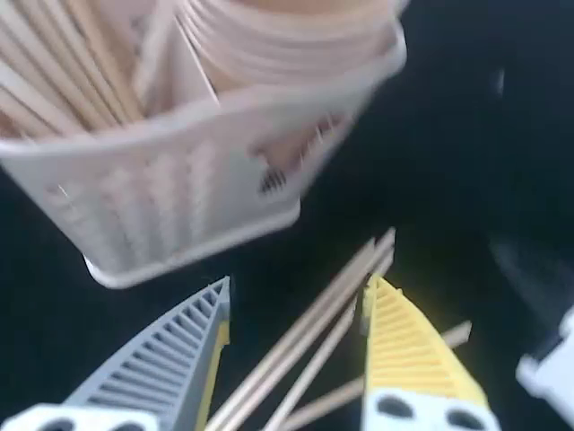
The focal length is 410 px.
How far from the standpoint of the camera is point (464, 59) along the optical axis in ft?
1.12

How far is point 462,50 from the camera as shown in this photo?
34.5cm

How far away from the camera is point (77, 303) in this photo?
9.12 inches

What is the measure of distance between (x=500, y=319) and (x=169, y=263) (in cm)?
21.3

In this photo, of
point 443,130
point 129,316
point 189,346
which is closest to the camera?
point 189,346

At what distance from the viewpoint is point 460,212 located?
11.25 inches

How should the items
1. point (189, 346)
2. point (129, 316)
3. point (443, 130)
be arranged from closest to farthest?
point (189, 346) → point (129, 316) → point (443, 130)

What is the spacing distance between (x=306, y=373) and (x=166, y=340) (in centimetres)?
16.2

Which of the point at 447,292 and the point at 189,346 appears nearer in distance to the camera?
the point at 189,346

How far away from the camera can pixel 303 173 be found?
225 mm

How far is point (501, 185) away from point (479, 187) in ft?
0.06

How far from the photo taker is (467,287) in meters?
0.27

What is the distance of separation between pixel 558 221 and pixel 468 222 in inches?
2.83

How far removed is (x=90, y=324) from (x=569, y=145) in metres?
0.37

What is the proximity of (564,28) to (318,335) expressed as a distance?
364 mm

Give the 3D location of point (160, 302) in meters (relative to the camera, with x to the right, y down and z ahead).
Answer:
(-0.067, 0.053, 0.236)

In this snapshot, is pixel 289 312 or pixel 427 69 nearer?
pixel 289 312

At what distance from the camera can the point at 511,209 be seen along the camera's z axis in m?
0.29

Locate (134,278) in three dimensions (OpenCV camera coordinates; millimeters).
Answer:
(-84, 41, 242)

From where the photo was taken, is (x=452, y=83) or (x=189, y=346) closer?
(x=189, y=346)

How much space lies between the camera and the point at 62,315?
0.23 meters

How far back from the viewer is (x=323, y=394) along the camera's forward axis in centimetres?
23.0

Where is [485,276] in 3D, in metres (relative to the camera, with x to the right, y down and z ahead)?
(0.138, 0.044, 0.272)
